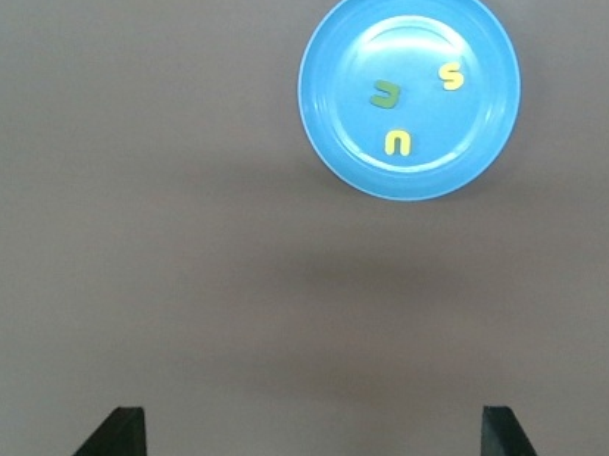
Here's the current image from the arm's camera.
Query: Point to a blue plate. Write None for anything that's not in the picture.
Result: (x=340, y=44)
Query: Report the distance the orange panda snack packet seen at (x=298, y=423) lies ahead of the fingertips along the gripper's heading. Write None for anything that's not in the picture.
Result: None
